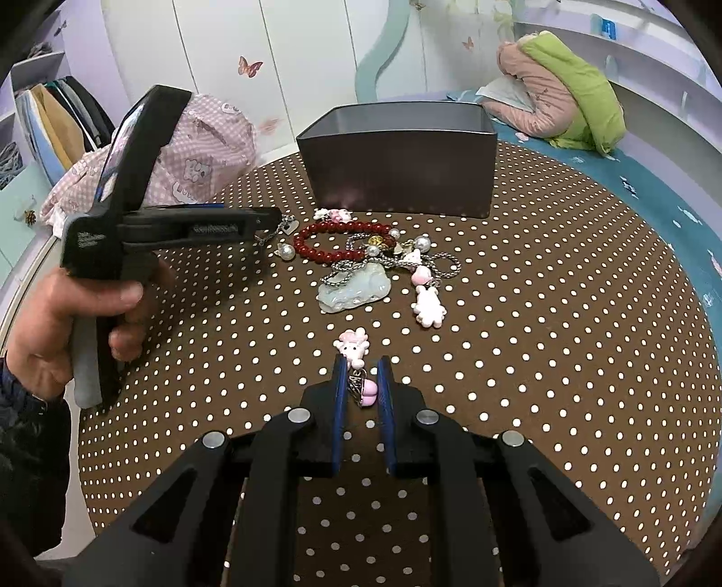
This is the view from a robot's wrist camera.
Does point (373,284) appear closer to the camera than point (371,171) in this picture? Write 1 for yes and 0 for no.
1

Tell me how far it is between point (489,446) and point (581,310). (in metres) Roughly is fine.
0.12 meters

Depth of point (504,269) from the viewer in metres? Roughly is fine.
0.16 meters

